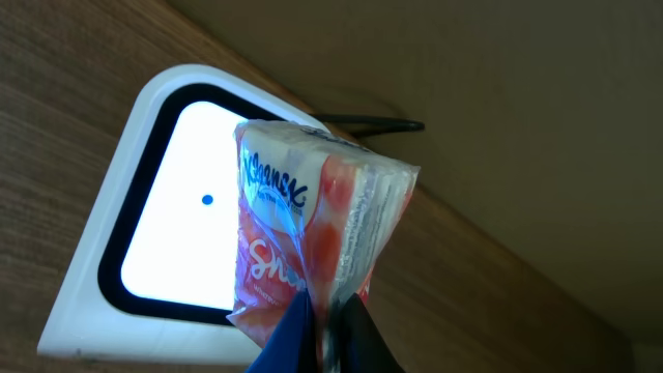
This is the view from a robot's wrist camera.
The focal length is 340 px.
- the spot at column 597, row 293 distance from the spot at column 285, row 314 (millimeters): 551
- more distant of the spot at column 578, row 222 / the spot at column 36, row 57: spot at column 578, row 222
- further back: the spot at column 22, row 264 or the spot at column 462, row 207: spot at column 462, row 207
